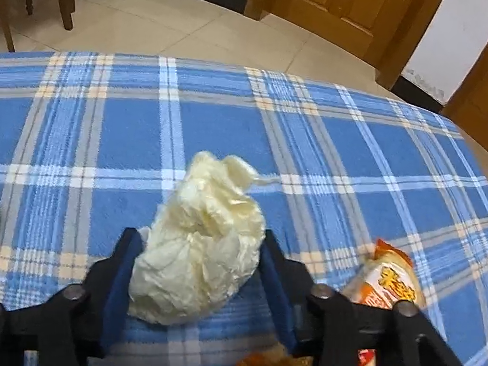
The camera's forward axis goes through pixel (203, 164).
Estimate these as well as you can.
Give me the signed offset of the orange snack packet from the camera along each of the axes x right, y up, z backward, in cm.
(8.5, -5.6, -10.7)
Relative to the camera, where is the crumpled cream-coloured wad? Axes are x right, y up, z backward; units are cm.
(0.0, -3.0, -9.6)
